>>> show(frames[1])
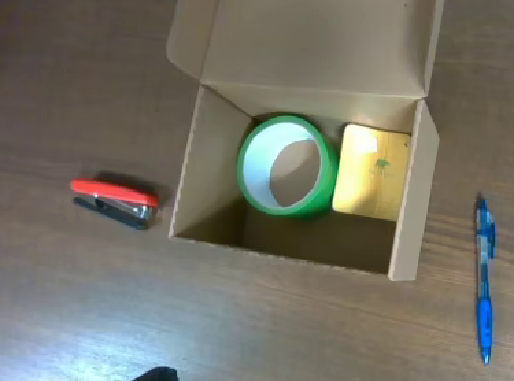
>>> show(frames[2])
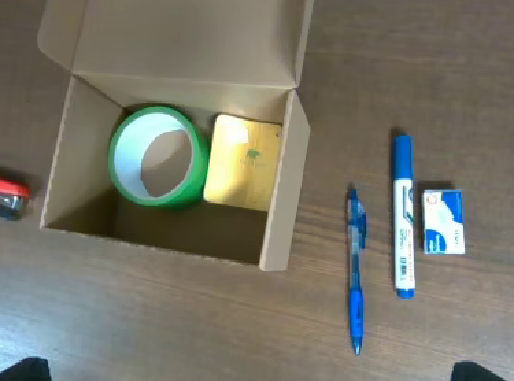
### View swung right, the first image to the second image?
Yes

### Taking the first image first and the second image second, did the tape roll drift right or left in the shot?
Left

